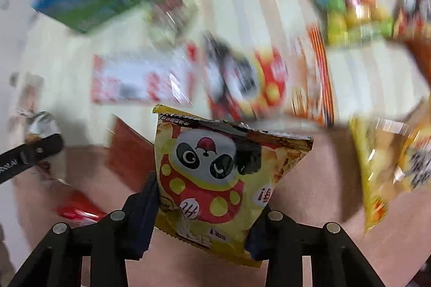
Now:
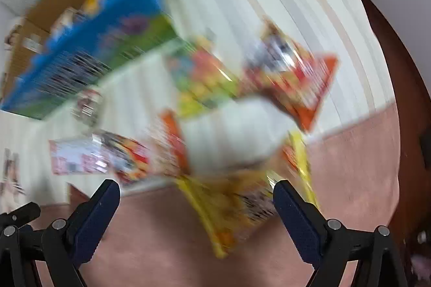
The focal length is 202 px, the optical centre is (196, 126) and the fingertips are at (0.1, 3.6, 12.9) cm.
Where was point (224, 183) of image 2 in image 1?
[395, 133]
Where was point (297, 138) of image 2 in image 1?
out of view
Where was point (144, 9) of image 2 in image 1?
out of view
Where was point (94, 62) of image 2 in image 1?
out of view
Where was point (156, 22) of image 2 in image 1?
out of view
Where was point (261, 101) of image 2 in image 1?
[406, 53]
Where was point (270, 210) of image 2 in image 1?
[429, 176]
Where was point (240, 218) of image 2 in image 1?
[397, 185]
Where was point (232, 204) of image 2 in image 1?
[395, 163]
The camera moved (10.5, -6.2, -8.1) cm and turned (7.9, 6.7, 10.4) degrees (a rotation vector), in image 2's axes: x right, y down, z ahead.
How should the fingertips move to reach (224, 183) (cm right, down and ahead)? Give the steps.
In image 1: (395, 133)
Lens distortion: too large to triangulate
Depth ≈ 19.0 cm
Right of the camera ≈ 2.8 cm
Down from the camera ≈ 5.6 cm
From the fingertips = (right, down, depth) - fingertips = (2.8, 5.6, 19.0) - (0.1, 3.6, 12.9) = (2.7, 2.0, 6.1) cm
Between the fingers? no
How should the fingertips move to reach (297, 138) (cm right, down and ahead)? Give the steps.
In image 1: out of view, so can't triangulate
Depth ≈ 18.3 cm
Right of the camera ≈ 10.1 cm
Down from the camera ≈ 1.2 cm
From the fingertips = (right, down, depth) - fingertips = (10.1, 1.2, 18.3) - (0.1, 3.6, 12.9) = (10.0, -2.4, 5.4) cm
Between the fingers? no
